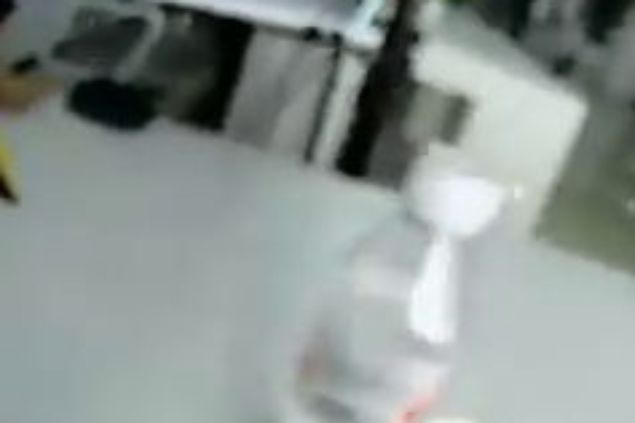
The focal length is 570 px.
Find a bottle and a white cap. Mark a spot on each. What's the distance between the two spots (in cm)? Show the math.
Bottle: pixel (381, 352), depth: about 19.7 cm
White cap: pixel (454, 199), depth: about 18.5 cm
Offset in the image plane: about 5.9 cm
Depth offset = 19.7 - 18.5 = 1.2 cm
Straight-line distance = sqrt(offset in the image plane^2 + depth offset^2) = sqrt(5.9^2 + 1.2^2) = 6.0 cm
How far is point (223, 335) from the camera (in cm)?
33.1
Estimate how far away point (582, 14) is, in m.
4.274
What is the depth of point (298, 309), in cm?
37.9
